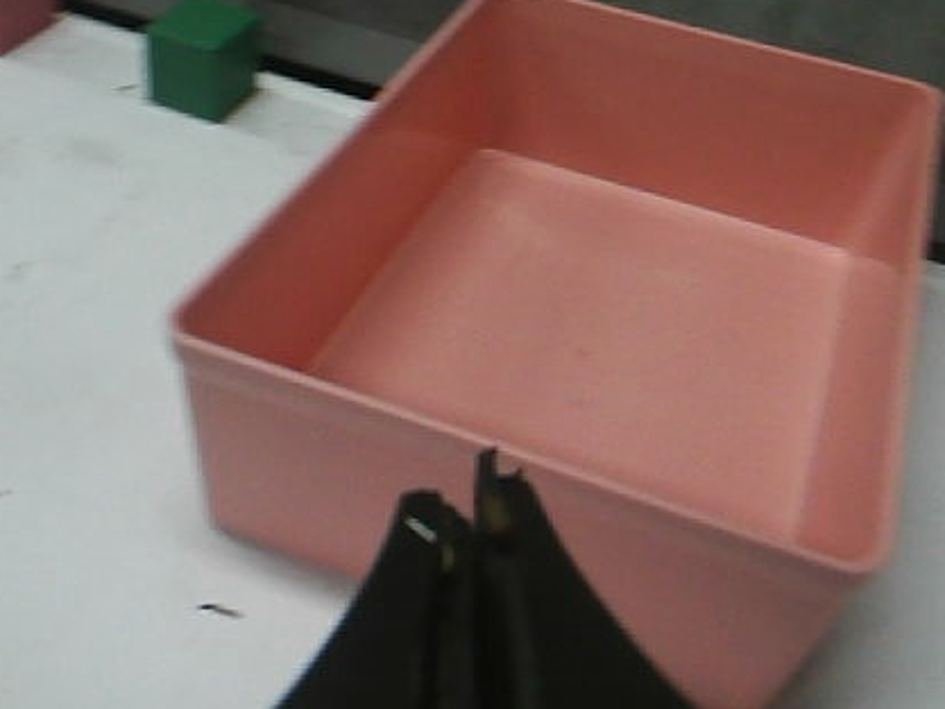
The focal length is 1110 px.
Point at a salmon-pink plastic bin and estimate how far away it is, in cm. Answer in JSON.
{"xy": [608, 248], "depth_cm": 58.5}
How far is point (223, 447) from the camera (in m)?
0.392
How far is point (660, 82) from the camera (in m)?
0.586
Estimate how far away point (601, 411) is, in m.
0.493
